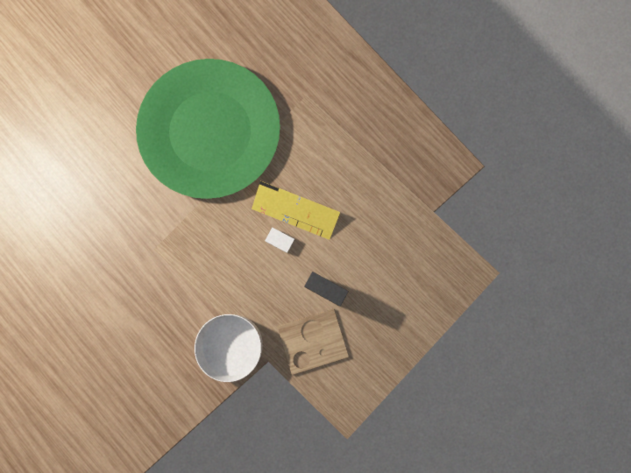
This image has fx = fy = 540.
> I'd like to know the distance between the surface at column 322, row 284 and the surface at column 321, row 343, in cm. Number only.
13.2
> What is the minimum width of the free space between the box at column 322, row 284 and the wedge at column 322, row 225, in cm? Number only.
6.9
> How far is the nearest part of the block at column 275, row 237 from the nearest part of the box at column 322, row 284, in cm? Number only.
5.9
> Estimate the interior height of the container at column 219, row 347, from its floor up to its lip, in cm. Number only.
5.1
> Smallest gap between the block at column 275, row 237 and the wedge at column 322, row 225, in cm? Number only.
1.9
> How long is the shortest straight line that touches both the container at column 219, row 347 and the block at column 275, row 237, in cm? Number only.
13.7
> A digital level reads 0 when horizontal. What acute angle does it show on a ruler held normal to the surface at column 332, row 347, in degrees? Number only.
90
